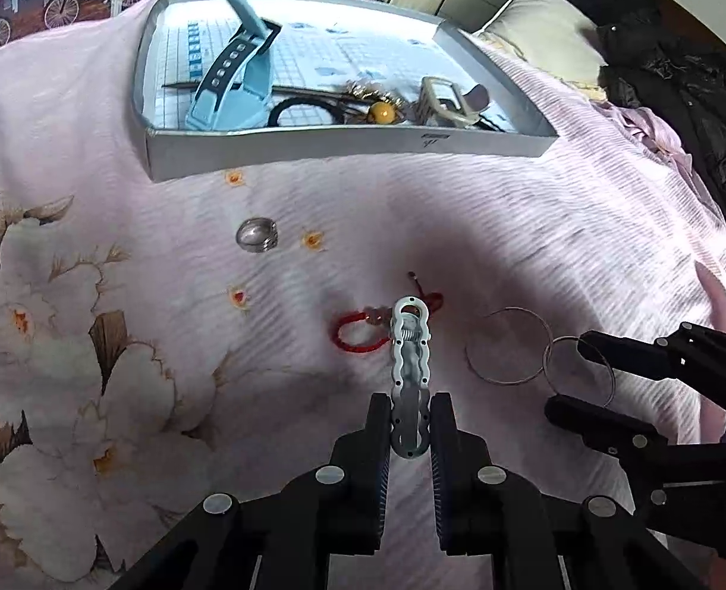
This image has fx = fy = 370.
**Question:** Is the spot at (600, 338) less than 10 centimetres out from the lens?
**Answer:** no

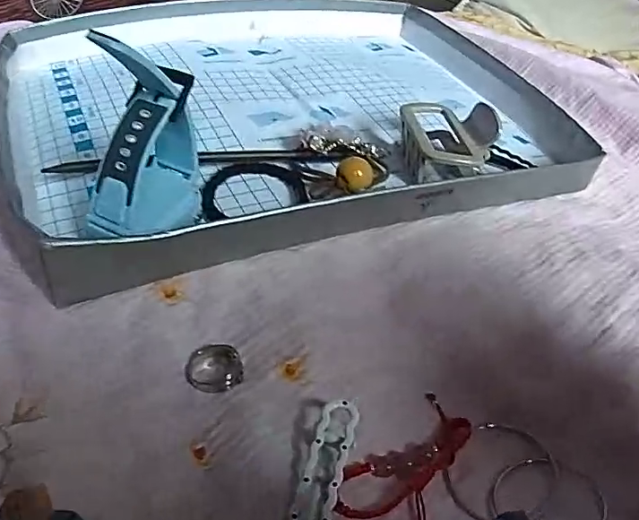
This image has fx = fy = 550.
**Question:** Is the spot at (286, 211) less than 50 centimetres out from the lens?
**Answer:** yes

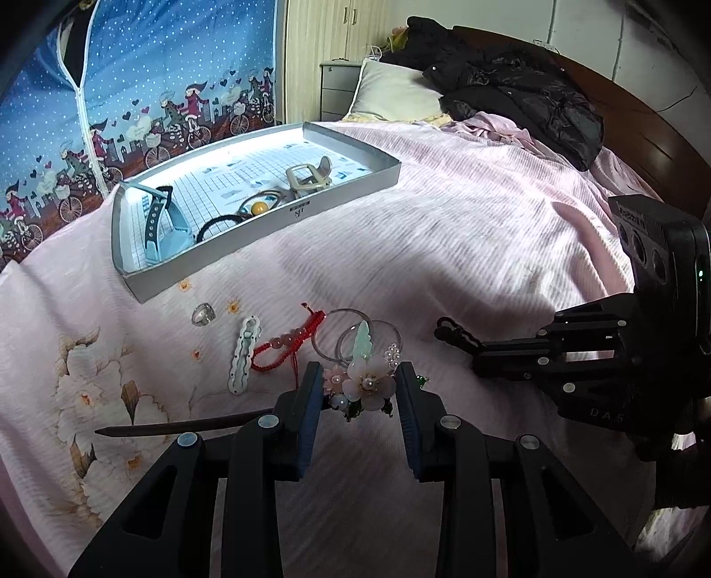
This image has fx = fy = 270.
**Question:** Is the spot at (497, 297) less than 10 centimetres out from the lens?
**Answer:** no

